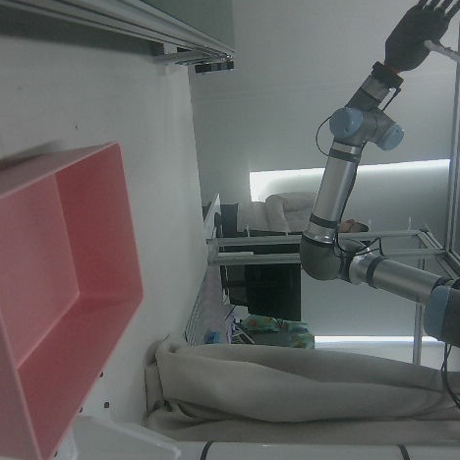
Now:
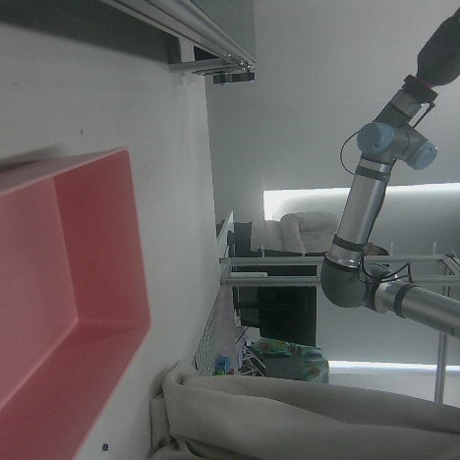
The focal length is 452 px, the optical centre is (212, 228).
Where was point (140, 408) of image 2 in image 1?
[136, 374]
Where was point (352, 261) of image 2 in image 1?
[327, 238]
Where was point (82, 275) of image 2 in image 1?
[82, 254]
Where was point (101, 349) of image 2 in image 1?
[102, 317]
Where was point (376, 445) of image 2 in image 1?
[348, 399]
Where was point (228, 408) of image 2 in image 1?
[215, 371]
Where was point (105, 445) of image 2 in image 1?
[107, 403]
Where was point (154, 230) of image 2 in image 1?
[144, 214]
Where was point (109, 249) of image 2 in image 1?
[105, 230]
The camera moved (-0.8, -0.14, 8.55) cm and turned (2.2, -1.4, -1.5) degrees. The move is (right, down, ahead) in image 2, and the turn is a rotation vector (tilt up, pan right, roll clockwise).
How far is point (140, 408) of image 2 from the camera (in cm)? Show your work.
Match in image 1: (136, 374)
Lens distortion: small
Corrected for the turn = (136, 374) rotated by (-2.2, 1.4, 1.5) degrees = (142, 391)
Shift in y = 391 - 408 = -17 px
Pixels from centre = 391 - 228 = 163 px
Depth = (focal length * move down - pixels from centre * move ahead) / shift = (452 * (-0.14) - 163 * 8.55) / (-17) = (-63.28 - 1393.65) / (-17) = -1456.93 / (-17) = 85.7 cm
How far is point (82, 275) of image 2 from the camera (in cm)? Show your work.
Match in image 1: (82, 254)
Lens distortion: small
Corrected for the turn = (82, 254) rotated by (-2.2, 1.4, 1.5) degrees = (93, 268)
Shift in x = 93 - 82 = 11 px
Pixels from centre = 93 - 212 = -119 px
Depth = (focal length * move right - pixels from centre * move ahead) / shift = (452 * (-0.8) - (-119) * 8.55) / 11 = (-361.6 - (-1017.45)) / 11 = 655.85 / 11 = 59.6 cm
